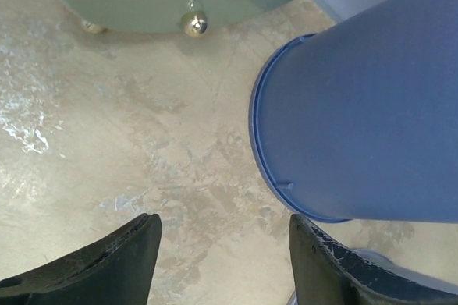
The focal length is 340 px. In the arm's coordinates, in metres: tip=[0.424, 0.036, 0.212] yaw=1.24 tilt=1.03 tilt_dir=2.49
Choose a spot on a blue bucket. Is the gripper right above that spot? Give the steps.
Blue bucket: at (410, 102)
Where the gripper would land: (136, 209)
Error right in the picture ≈ 0.140 m
Error up in the picture ≈ 0.076 m
Picture right, in the arm's axes = (cos(yaw), sin(yaw)) = (cos(1.24), sin(1.24)) = (0.325, 0.946)
Picture up, in the arm's axes = (-sin(yaw), cos(yaw)) = (-0.946, 0.325)
Move = error right · picture right + error up · picture up = 0.140 · (0.325, 0.946) + 0.076 · (-0.946, 0.325) = (-0.026, 0.157) m
Target = tip + move = (0.424, 0.036) + (-0.026, 0.157) = (0.398, 0.193) m
Length of the move = √((-0.026)² + 0.157²) = 0.159 m
Lined up (within 0.02 m)? 0.159 ≥ 0.02, so no
